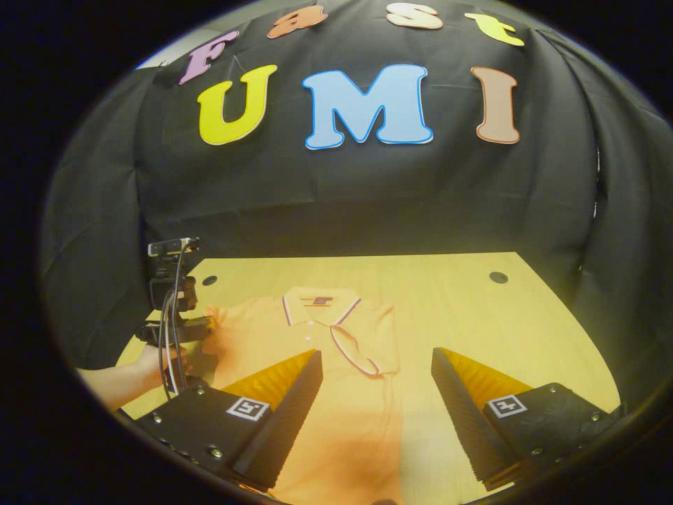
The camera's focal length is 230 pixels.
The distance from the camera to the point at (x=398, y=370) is 30.7 cm.
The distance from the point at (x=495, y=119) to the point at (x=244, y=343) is 87.1 cm.
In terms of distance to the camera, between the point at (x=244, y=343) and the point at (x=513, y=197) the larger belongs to the point at (x=513, y=197).
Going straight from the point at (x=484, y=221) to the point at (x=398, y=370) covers 53.1 cm.
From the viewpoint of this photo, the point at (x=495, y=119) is 38.9 cm away.
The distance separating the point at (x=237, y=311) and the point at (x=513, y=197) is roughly 83.1 cm.
